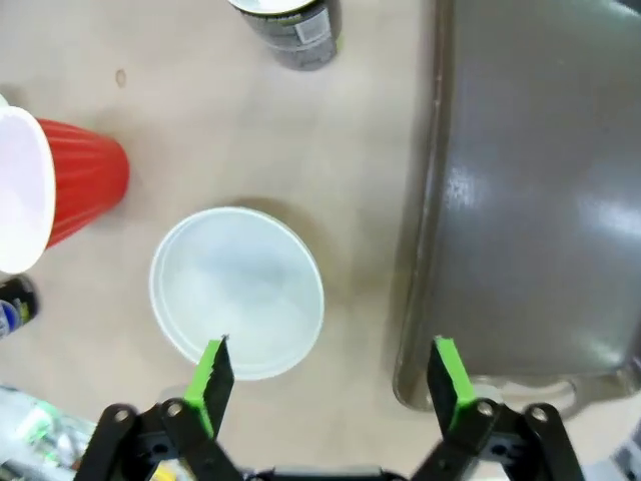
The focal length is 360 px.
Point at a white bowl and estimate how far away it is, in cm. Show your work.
Location: (237, 291)
Edges: (152, 258), (321, 323)
Span in pixels = √((321 − 152)² + (323 − 258)²) = 181 px
Actual span ≈ 12.2 cm
Distance from the camera = focal length × actual span / span in pixels = 360 × 12.2 / 181 = 24.3 cm
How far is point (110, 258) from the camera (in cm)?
26.6
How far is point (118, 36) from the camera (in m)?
0.22
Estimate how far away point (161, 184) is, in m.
0.25
